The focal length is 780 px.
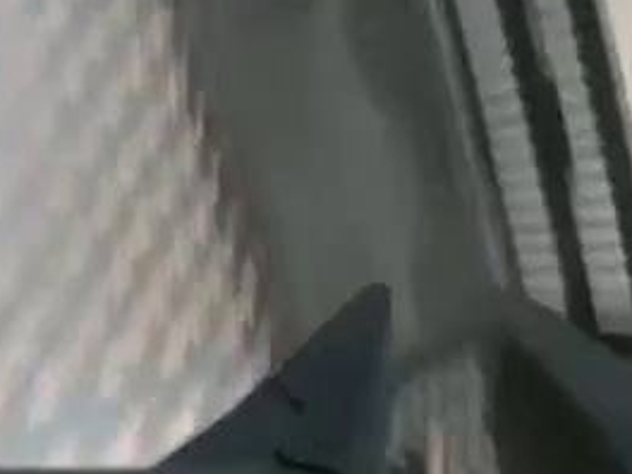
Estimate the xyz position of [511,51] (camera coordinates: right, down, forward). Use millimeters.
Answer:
(57, -54, 220)

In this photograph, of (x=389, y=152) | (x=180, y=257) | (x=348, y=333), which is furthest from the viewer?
(x=389, y=152)

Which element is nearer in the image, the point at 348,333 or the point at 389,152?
the point at 348,333

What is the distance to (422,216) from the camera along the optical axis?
234 millimetres

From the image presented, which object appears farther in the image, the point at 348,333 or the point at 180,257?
the point at 180,257

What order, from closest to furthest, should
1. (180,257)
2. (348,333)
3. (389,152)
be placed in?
(348,333), (180,257), (389,152)

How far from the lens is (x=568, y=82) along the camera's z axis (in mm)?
210

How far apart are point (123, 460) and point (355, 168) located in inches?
3.84

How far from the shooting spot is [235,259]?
0.679 ft

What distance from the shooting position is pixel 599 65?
19.9 cm

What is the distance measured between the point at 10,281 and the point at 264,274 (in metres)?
0.06

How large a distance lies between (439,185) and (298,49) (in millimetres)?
61

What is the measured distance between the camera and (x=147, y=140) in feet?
0.64

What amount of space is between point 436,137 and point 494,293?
5.4cm

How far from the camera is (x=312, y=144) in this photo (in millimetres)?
216

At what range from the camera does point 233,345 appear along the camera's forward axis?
0.681ft

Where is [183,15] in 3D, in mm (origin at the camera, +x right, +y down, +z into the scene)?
(-34, -57, 198)

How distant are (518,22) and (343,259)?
8.4 cm

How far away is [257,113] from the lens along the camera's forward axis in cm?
20.8

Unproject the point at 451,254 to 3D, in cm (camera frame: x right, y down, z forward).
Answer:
(4.3, 0.5, 24.0)

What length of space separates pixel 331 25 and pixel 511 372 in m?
0.15

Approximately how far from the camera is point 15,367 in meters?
0.18
